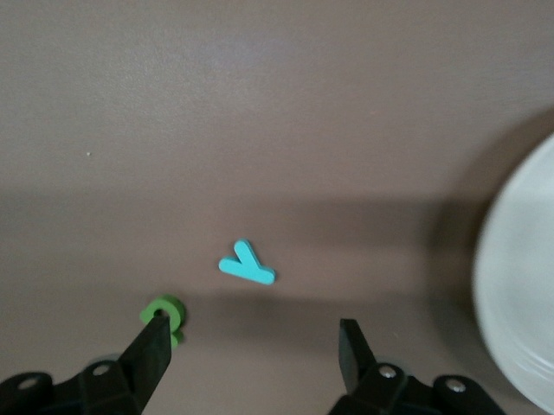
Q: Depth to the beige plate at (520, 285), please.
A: 199 mm
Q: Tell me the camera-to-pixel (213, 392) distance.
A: 234 mm
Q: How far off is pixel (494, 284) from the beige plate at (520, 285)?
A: 18 mm
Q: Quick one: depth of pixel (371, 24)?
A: 186 mm
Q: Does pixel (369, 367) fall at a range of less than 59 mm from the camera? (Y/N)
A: N
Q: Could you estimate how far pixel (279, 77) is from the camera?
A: 193 mm
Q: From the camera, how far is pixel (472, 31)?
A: 183 mm
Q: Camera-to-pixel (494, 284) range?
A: 196 mm
